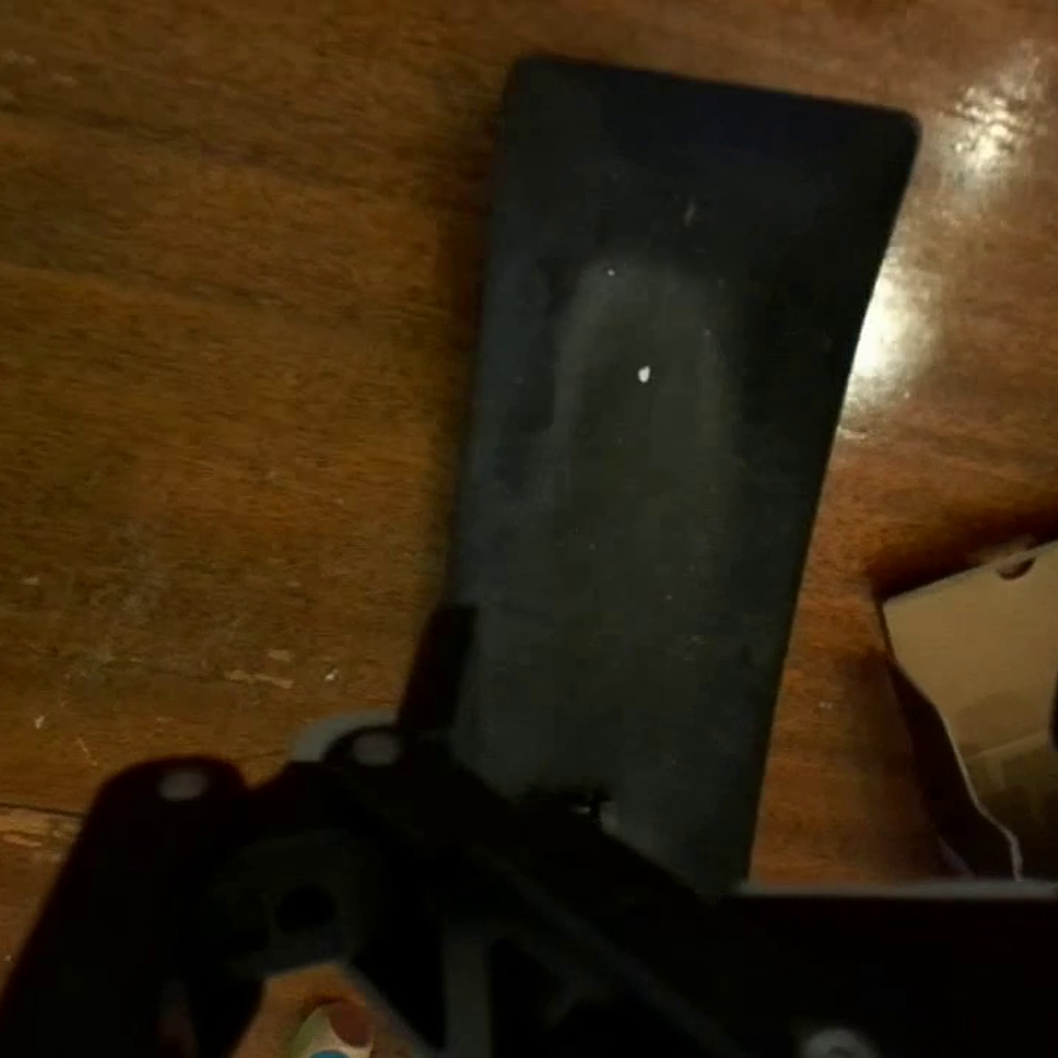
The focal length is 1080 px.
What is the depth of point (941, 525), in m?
0.33
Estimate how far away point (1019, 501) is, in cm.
32.8
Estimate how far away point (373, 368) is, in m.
0.30
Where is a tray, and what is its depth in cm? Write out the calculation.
Position in the image: (644, 485)
Edges: (471, 423), (817, 504)
Size in pixels = sqrt((817 - 471)^2 + (504 - 423)^2) = 355 px
True size ≈ 10.0 cm
Distance from the camera = focal length * true size / size in pixels = 1080 * 10.0 / 355 = 30.4 cm
